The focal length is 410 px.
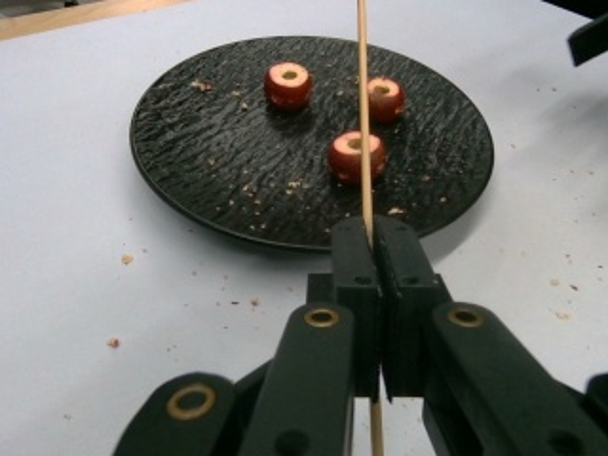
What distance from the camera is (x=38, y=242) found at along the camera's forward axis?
0.669 feet

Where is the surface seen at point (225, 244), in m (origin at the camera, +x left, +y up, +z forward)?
(0.039, -0.008, 0.207)

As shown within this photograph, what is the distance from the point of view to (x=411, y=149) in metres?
0.25

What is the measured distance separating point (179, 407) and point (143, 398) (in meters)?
0.12

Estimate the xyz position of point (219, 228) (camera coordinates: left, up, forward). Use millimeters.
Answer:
(37, 0, 183)

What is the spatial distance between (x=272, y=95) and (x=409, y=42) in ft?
0.59

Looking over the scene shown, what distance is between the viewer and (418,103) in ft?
0.90

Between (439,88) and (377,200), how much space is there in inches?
4.67

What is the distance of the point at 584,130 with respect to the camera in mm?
290

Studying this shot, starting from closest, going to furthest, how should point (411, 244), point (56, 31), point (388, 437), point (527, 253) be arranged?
1. point (411, 244)
2. point (388, 437)
3. point (527, 253)
4. point (56, 31)

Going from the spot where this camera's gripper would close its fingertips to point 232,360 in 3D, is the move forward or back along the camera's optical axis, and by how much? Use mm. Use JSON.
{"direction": "forward", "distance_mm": 55}

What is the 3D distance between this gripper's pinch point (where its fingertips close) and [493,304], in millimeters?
110

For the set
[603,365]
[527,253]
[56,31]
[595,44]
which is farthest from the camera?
[56,31]

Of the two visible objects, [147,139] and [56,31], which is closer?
[147,139]

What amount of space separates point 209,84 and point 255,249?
0.429 feet

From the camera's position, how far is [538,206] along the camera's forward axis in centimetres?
23.5

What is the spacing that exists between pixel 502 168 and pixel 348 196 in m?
0.11

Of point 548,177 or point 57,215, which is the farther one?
point 548,177

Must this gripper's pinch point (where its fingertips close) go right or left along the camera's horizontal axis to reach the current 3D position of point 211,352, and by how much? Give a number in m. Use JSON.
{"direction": "left", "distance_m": 0.053}

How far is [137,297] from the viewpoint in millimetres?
186

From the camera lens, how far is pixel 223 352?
171 millimetres

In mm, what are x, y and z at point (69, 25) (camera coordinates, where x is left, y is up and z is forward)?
(204, 177, 370)

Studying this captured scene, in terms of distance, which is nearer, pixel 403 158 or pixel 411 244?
pixel 411 244

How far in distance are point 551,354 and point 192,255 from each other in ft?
0.56

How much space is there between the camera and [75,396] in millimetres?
157

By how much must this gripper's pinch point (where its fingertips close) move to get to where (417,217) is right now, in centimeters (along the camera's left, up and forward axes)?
(-3.9, 1.3, 8.5)

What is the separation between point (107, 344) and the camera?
0.560ft
